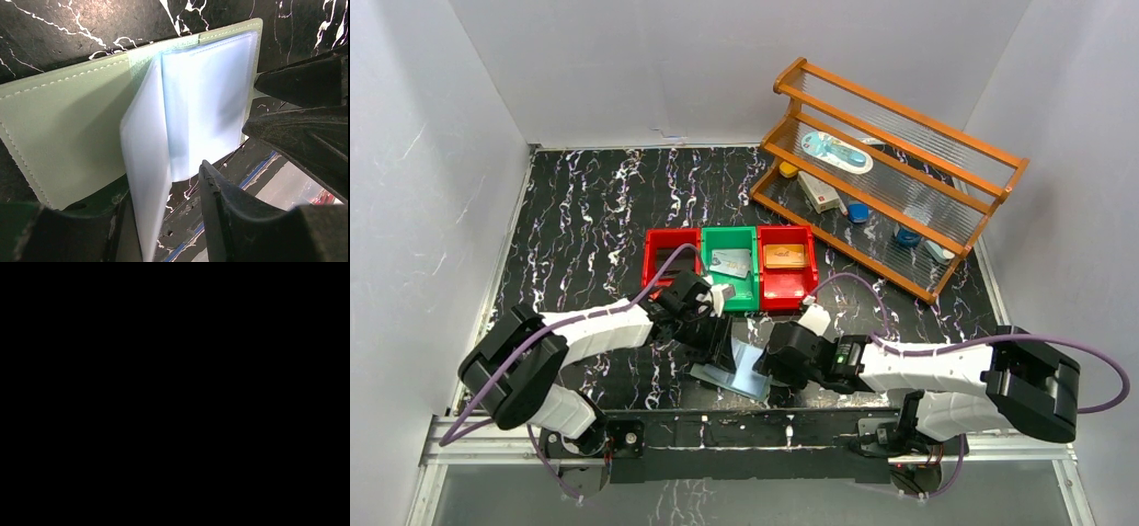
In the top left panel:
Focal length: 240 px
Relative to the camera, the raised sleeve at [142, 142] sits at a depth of 101 mm.
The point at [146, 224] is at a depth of 110 mm.
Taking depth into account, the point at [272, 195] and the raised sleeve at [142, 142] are 336 mm apart.
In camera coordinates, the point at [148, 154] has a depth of 110 mm.
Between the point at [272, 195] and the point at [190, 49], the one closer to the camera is the point at [190, 49].
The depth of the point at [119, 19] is 103 mm.
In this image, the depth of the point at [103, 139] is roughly 126 mm.
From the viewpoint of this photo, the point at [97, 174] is 134 mm away.
